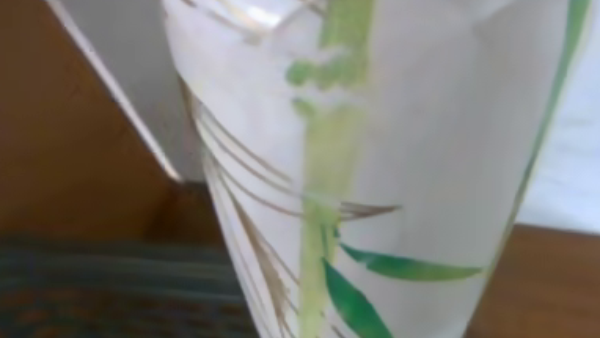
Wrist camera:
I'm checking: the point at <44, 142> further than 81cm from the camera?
No
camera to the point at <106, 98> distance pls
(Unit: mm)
668mm
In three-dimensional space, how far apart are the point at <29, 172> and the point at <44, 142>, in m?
0.037m
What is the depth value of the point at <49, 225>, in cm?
59.8cm
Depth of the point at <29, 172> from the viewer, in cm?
57.7cm
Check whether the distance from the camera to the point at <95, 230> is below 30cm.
No
